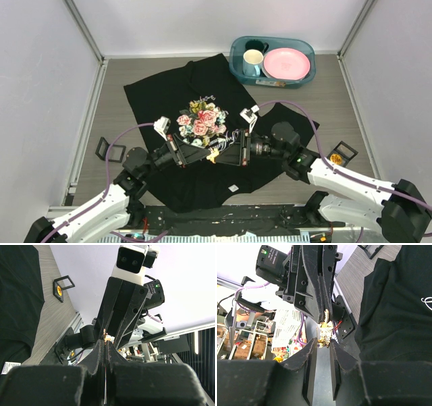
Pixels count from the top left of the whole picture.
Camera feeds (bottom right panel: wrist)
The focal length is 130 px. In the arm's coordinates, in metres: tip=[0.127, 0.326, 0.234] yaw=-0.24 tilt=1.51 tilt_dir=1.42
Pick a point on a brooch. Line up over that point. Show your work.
Brooch: pixel (325, 337)
Spot straight below the gripper: (414, 369)
Gap right in the picture: about 0.008 m, after correcting for the viewing angle (in raw pixels, the point is left of the landing spot)
Gap up in the picture: about 0.000 m
Picture right, in the arm's axes = (cos(yaw), sin(yaw)) = (cos(-0.24), sin(-0.24)) = (0.971, -0.238)
Picture up, in the arm's axes = (-sin(yaw), cos(yaw)) = (0.238, 0.971)
Move = gap right * picture right + gap up * picture up = 0.008 * (0.971, -0.238) + 0.000 * (0.238, 0.971) = (0.008, -0.002) m
New position = tip + move = (0.127, 0.326) + (0.008, -0.002) = (0.135, 0.324) m
Length of the move = sqrt(0.008^2 + (-0.002)^2) = 0.008 m
Lined up before moving (within 0.02 m)? 0.008 < 0.02, so yes
